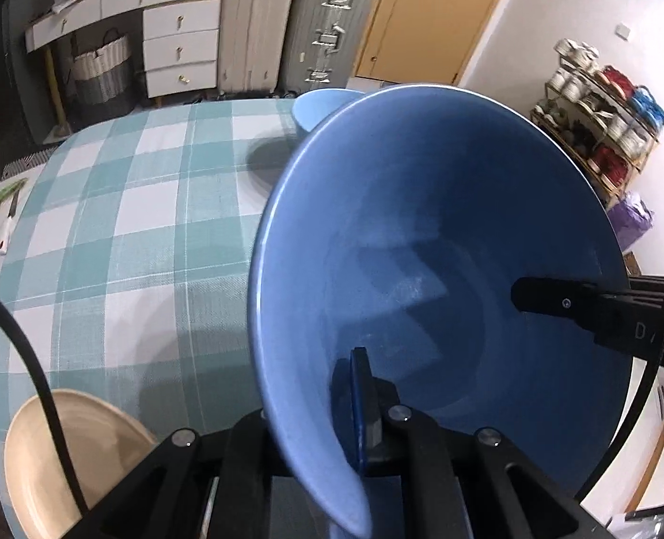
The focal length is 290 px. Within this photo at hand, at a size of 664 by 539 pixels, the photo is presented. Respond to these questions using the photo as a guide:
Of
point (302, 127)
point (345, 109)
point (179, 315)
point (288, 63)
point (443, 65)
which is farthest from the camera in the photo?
point (443, 65)

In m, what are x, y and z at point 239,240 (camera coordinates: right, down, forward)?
(-0.093, -0.030, 0.285)

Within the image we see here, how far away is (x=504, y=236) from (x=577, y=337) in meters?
0.072

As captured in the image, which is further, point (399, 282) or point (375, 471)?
point (399, 282)

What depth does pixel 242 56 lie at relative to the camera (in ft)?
3.332

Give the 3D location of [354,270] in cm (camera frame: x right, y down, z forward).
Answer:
(1.0, 0.1, 13.5)

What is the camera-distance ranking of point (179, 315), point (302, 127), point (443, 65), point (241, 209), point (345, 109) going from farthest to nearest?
point (443, 65) > point (241, 209) > point (302, 127) > point (179, 315) > point (345, 109)

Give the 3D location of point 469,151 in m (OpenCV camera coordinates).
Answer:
(0.065, -0.057, 0.121)

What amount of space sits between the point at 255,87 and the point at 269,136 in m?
1.090

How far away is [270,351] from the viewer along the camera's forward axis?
0.064 m

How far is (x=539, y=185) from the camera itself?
11.5cm

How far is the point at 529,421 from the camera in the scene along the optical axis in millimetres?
115

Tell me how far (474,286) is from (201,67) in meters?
1.432

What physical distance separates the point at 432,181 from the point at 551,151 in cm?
6.5

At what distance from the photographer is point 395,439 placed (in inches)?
2.69

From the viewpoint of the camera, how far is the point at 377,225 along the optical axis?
137 millimetres

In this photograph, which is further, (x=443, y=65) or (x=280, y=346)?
(x=443, y=65)

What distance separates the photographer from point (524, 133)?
0.103 m

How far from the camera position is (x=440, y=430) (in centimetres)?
6.6

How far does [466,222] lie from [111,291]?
30.0 cm

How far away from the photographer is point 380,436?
0.069 metres

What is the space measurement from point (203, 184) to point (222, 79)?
45.91 inches

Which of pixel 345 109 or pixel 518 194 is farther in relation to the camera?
pixel 518 194
